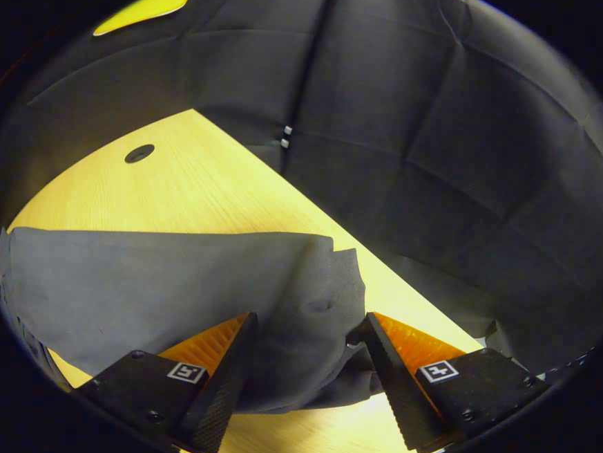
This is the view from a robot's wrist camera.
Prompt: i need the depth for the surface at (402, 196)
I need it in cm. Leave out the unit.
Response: 44.9

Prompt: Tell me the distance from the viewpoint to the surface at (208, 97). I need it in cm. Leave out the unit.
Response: 37.3

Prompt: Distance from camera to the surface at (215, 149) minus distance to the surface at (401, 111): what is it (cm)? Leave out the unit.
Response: -6.8

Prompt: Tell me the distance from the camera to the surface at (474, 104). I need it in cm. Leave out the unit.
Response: 23.6

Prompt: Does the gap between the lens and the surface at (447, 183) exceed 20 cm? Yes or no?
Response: Yes.

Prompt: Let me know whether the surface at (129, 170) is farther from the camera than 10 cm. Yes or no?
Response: Yes.

